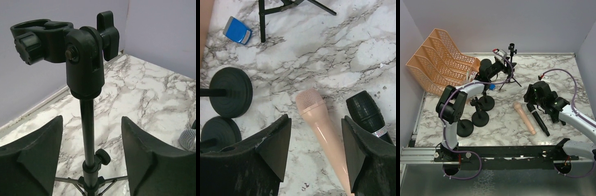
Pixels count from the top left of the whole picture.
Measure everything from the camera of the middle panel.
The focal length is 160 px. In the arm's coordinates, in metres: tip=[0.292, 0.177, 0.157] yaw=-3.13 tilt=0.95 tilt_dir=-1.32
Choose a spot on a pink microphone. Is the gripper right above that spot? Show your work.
Pink microphone: at (325, 132)
Spot straight below the gripper: (344, 112)
Gap right in the picture ≈ -0.025 m
Gap up in the picture ≈ -0.030 m
Picture right, in the arm's axes = (cos(yaw), sin(yaw)) = (cos(-3.13), sin(-3.13)) = (-1.000, -0.012)
Picture up, in the arm's axes = (-sin(yaw), cos(yaw)) = (0.012, -1.000)
Move = gap right · picture right + gap up · picture up = -0.025 · (-1.000, -0.012) + (-0.030) · (0.012, -1.000) = (0.025, 0.030) m
Target = tip + move = (0.292, 0.177) + (0.025, 0.030) = (0.317, 0.207) m
Distance to move = √(0.025² + 0.030²) = 0.039 m
Lined up (within 0.02 m)? 0.039 ≥ 0.02, so no
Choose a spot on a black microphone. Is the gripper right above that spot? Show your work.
Black microphone: at (368, 111)
Spot straight below the gripper: (344, 112)
Gap right in the picture ≈ 0.043 m
Gap up in the picture ≈ 0.003 m
Picture right, in the arm's axes = (cos(yaw), sin(yaw)) = (cos(-3.13), sin(-3.13)) = (-1.000, -0.012)
Picture up, in the arm's axes = (-sin(yaw), cos(yaw)) = (0.012, -1.000)
Move = gap right · picture right + gap up · picture up = 0.043 · (-1.000, -0.012) + 0.003 · (0.012, -1.000) = (-0.043, -0.004) m
Target = tip + move = (0.292, 0.177) + (-0.043, -0.004) = (0.249, 0.173) m
Distance to move = √((-0.043)² + (-0.004)²) = 0.043 m
Lined up (within 0.02 m)? 0.043 ≥ 0.02, so no
